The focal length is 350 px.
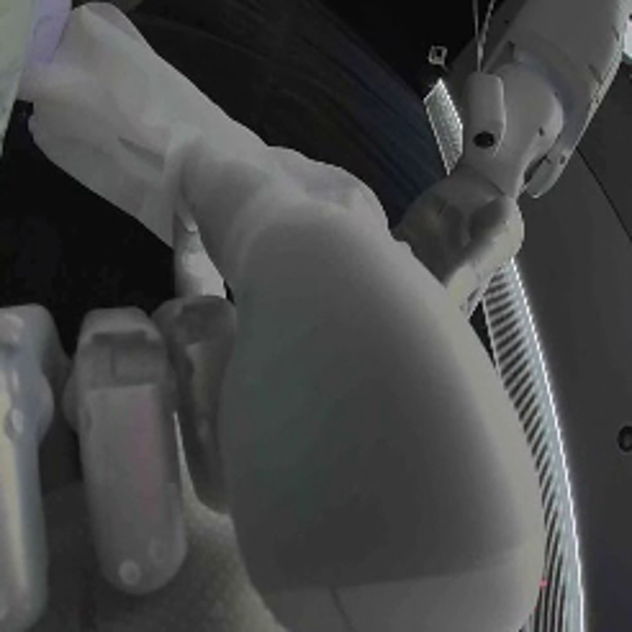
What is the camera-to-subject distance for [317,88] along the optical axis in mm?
1245

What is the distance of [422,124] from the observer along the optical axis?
202.6 cm

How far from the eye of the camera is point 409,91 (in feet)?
7.076

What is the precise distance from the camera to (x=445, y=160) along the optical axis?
6.419ft

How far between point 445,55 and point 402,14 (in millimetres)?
422

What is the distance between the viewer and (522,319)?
4.614ft

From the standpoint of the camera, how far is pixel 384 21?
1979mm

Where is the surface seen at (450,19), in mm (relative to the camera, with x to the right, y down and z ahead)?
(1000, -1615, 1975)

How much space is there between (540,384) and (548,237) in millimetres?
537

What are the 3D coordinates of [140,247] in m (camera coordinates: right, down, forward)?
(-0.316, -0.096, 0.564)

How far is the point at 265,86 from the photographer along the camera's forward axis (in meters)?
1.018

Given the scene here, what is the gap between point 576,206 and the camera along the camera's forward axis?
51.66 inches

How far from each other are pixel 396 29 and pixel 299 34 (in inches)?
42.33

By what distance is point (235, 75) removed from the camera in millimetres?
933

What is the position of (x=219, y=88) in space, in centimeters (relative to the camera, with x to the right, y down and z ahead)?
(-26.4, -51.6, 86.3)

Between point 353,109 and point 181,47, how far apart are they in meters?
0.803

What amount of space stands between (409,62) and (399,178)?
4.152 ft

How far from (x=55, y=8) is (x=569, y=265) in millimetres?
1731
